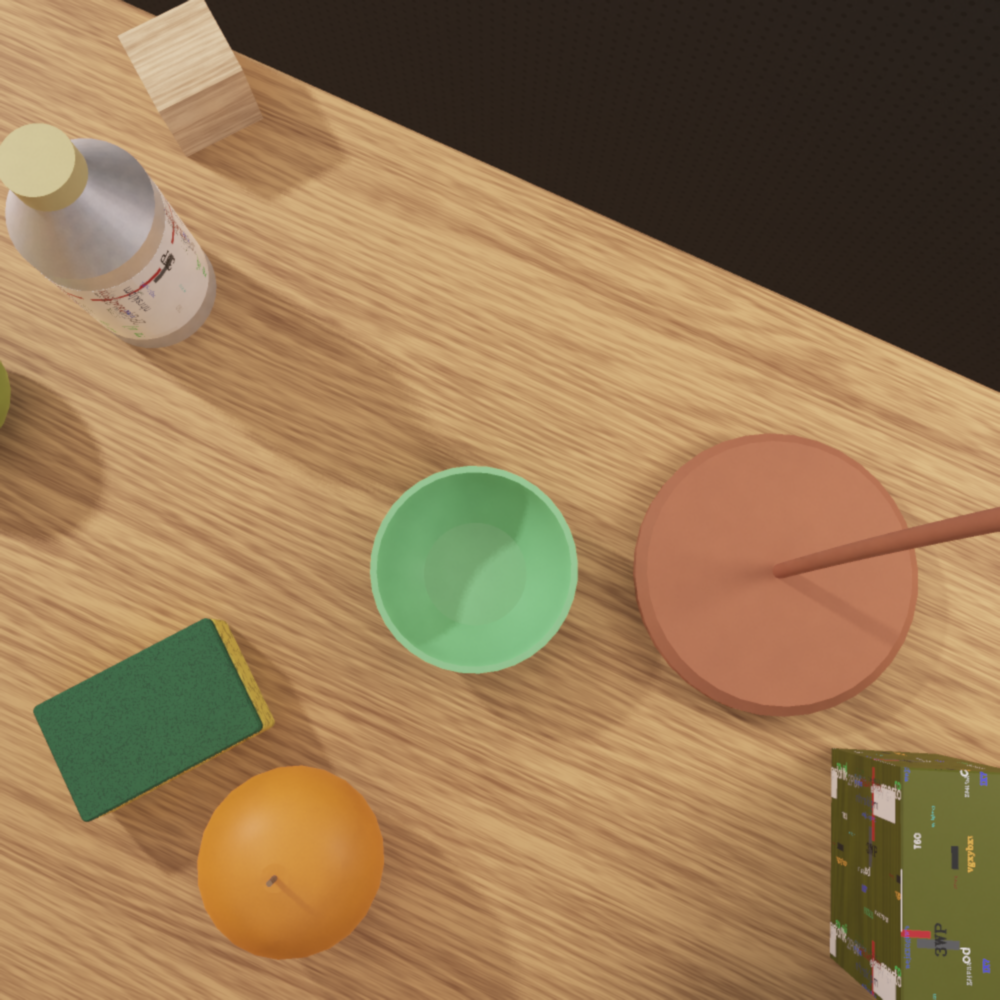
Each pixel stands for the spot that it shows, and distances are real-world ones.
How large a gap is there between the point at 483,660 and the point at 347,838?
100mm

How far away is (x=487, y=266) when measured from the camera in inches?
21.04

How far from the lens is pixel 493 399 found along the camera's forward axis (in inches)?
20.62

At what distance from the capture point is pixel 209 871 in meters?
0.427

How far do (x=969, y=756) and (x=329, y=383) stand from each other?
1.203 feet

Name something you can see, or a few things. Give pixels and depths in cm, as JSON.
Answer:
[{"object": "bowl", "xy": [473, 569], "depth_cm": 50.7}, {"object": "sponge", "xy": [152, 717], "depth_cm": 46.8}]

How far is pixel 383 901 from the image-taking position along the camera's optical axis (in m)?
0.487

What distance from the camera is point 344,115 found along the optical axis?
0.546m

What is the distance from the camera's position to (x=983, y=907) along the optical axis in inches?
15.97

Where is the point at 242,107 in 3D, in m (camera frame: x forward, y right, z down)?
(0.528, -0.133, -0.202)

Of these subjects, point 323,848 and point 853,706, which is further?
point 853,706

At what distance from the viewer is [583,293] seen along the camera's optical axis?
53.3 cm

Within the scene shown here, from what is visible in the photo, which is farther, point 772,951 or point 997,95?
point 997,95

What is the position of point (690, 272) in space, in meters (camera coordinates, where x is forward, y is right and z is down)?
(0.535, 0.099, -0.119)

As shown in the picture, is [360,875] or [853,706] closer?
[360,875]

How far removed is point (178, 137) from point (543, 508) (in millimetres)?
267

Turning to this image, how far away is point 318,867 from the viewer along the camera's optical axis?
0.421 meters

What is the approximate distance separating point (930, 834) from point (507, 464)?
251 millimetres
